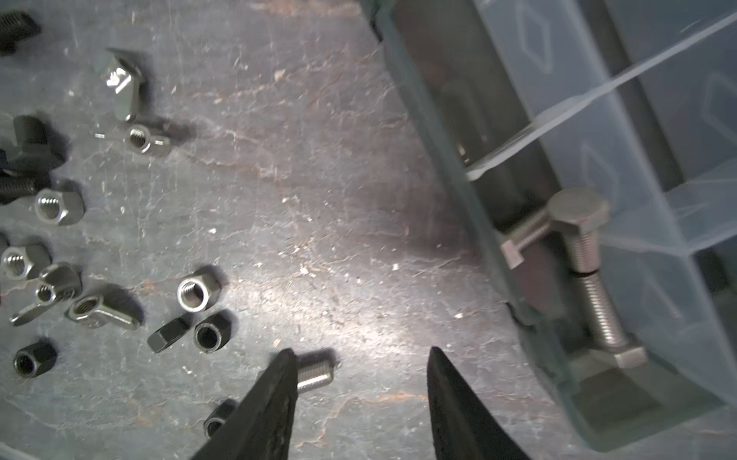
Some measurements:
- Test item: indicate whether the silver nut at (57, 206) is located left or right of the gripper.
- left
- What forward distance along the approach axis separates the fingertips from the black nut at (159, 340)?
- around 6.0 cm
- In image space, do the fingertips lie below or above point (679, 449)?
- above
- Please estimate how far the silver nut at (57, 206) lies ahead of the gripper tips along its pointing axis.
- around 10.9 cm
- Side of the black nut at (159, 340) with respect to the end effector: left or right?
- left
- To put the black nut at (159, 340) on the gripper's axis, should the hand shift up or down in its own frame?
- down
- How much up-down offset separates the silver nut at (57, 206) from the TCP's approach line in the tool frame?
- up by 1.3 cm
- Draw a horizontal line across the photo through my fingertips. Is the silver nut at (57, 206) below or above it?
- above
